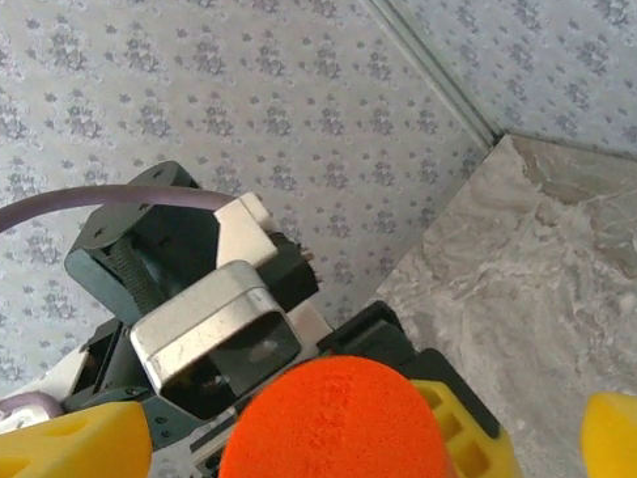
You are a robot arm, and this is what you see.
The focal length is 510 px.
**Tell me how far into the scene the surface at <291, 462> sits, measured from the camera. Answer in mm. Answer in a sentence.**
Seen from the camera, the surface at <291, 462> lies at a depth of 109 mm.

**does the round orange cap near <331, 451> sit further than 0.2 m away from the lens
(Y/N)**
N

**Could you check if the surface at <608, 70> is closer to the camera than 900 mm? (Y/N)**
Y

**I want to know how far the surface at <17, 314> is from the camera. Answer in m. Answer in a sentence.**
The distance between the lens and the surface at <17, 314> is 0.74 m.

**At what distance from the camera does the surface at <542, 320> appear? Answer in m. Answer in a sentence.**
Looking through the camera, the surface at <542, 320> is about 0.58 m away.

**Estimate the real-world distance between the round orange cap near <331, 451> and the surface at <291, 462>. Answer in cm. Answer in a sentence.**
As the crow flies, the round orange cap near <331, 451> to the surface at <291, 462> is 1 cm.

